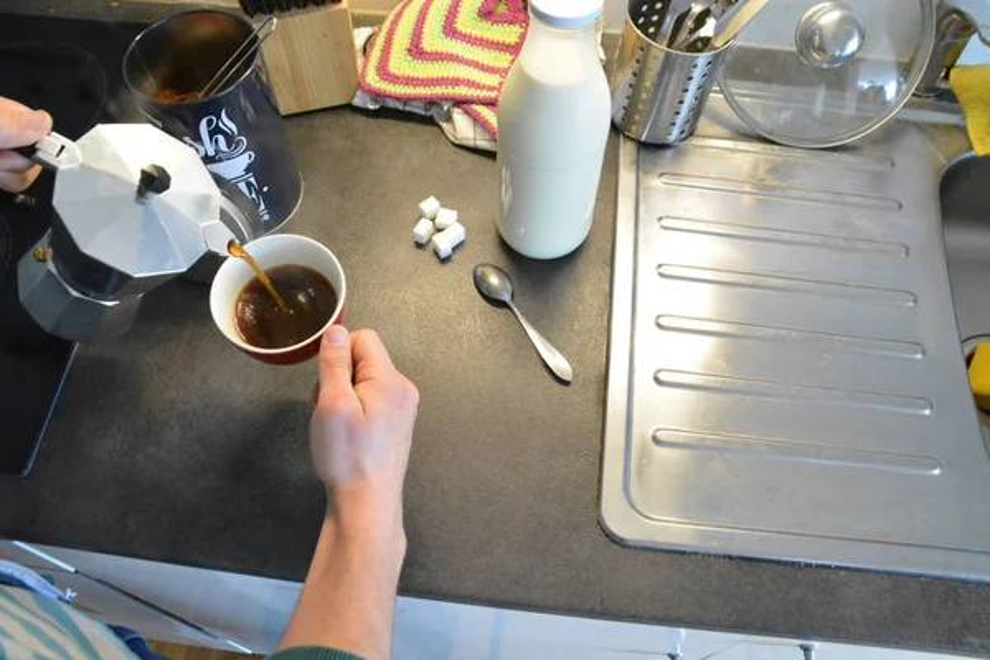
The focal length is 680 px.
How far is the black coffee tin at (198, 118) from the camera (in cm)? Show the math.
Edges: (191, 9), (259, 232)
True size ≈ 21.6 cm
Size in the image = √((259 - 191)² + (232 - 9)²) = 233 px
Depth = focal length · true size / size in the image = 680 · 21.6 / 233 = 63.0 cm
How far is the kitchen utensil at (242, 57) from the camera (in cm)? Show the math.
Edges: (276, 17), (201, 99)
True size ≈ 10.5 cm
Size in the image = √((276 - 201)² + (99 - 17)²) = 111 px
Depth = focal length · true size / size in the image = 680 · 10.5 / 111 = 64.3 cm
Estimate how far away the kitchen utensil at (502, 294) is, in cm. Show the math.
Edges: (475, 266), (573, 376)
True size ≈ 15.1 cm
Size in the image = √((573 - 475)² + (376 - 266)²) = 147 px
Depth = focal length · true size / size in the image = 680 · 15.1 / 147 = 69.9 cm
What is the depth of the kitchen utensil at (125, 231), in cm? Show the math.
Edges: (24, 255), (228, 255)
True size ≈ 15.7 cm
Size in the image = 228 - 24 = 204 px
Depth = focal length · true size / size in the image = 680 · 15.7 / 204 = 52.3 cm
